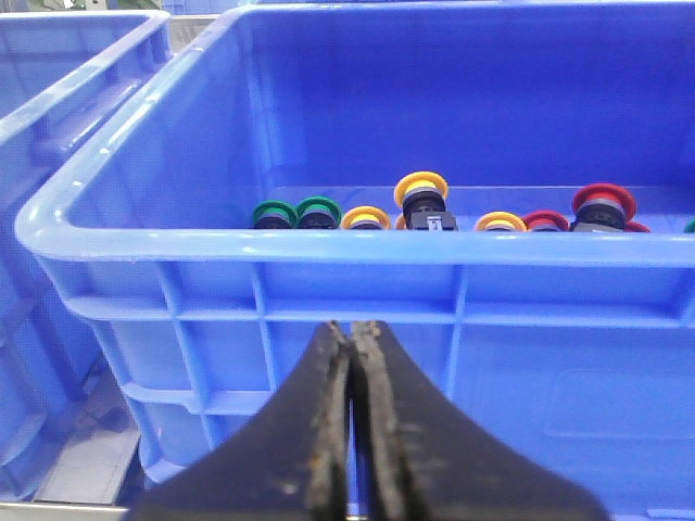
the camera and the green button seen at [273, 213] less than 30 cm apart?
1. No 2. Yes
1.
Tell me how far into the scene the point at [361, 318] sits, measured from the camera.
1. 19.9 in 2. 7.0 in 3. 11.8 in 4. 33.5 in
2.
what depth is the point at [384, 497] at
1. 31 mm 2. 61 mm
2.
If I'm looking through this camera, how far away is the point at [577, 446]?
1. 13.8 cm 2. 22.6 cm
2.
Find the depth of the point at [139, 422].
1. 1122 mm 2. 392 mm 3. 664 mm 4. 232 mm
4.
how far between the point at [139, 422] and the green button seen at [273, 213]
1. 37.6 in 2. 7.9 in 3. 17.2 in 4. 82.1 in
2.
